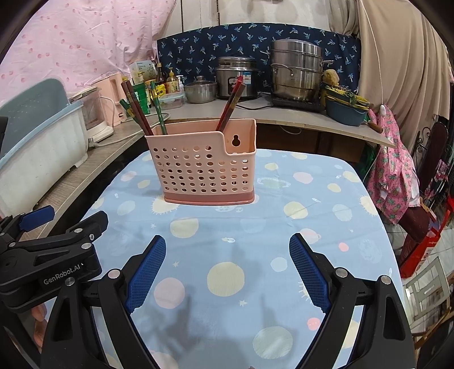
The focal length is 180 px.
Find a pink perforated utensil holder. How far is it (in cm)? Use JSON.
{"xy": [204, 165], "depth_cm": 28.6}
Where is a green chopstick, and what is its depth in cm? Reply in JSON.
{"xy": [153, 86], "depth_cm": 26.9}
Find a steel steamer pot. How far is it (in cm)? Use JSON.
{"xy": [297, 60], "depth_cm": 60.1}
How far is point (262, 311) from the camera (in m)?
0.183
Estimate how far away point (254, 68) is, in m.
0.803
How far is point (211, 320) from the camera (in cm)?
17.7
